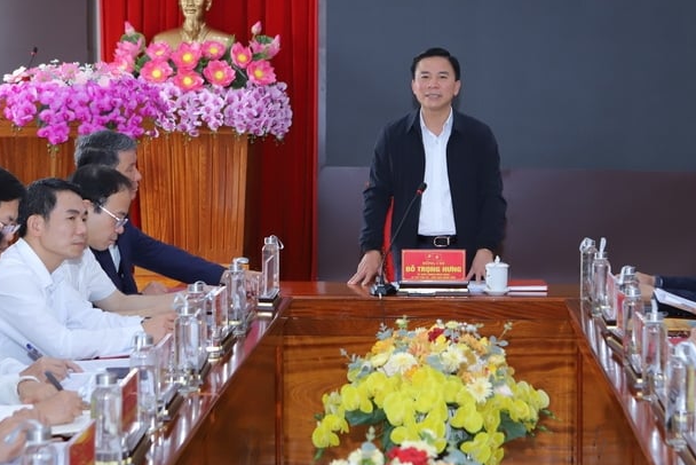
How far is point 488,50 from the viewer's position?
640cm

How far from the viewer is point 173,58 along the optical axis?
5.53 m

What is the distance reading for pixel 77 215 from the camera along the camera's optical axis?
309cm

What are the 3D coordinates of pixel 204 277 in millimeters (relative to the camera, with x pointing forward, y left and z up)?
(4068, 465, -147)

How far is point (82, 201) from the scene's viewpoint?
3.17 m

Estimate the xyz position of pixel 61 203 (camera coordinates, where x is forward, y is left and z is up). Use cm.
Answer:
(307, 70, 7)

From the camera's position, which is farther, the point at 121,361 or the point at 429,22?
the point at 429,22

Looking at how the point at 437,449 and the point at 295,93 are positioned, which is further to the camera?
the point at 295,93

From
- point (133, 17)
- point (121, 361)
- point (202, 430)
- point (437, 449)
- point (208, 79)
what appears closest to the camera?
point (437, 449)

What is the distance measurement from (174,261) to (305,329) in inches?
23.2

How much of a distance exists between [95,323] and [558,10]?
3.85 m

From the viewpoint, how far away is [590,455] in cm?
327

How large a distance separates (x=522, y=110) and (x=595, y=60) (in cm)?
46

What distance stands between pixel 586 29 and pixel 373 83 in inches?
44.6

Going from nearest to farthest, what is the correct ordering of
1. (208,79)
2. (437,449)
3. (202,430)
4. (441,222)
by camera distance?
(437,449) → (202,430) → (441,222) → (208,79)

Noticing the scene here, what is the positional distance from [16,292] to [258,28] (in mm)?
3082

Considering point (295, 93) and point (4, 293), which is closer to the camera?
point (4, 293)

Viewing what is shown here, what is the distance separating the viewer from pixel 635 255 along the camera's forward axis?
20.9 feet

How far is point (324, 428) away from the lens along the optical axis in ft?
9.43

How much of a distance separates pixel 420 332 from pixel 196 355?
0.65 metres

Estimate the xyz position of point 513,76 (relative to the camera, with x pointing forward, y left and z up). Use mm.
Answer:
(6393, -854, 807)

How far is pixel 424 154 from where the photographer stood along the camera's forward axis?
4.40 meters

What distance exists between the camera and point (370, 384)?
2.84 meters
